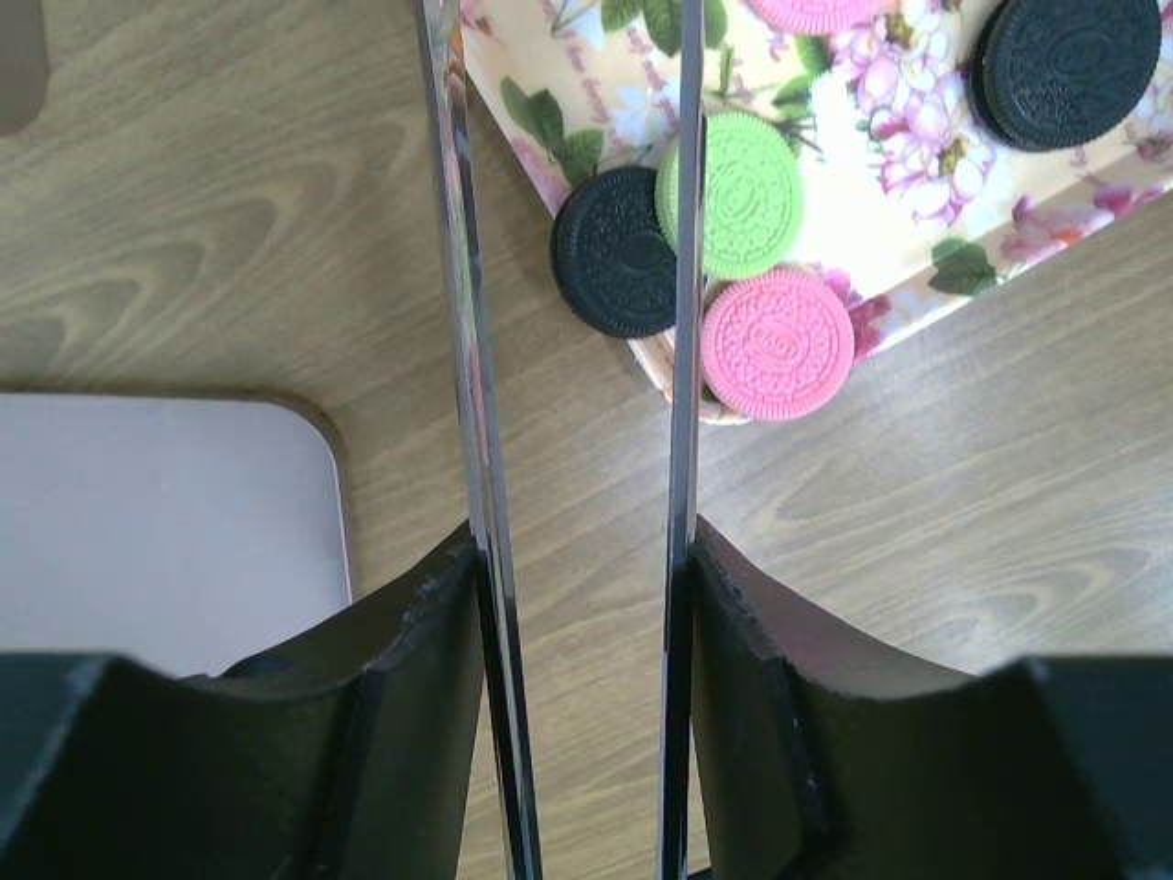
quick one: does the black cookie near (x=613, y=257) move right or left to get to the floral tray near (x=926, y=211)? Right.
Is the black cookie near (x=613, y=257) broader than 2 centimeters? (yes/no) Yes.
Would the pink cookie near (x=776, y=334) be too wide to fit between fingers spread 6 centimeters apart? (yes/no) No.
